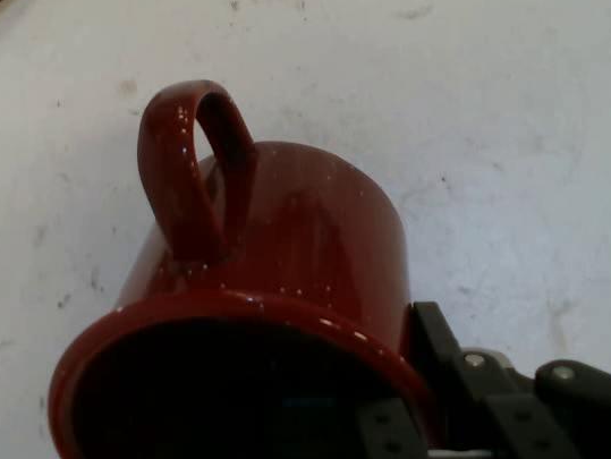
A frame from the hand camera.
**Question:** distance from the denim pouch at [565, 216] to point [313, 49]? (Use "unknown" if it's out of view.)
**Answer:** unknown

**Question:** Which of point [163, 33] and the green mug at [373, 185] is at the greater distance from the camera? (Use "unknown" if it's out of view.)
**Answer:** unknown

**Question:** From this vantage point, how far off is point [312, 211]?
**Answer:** 16.1cm from the camera.

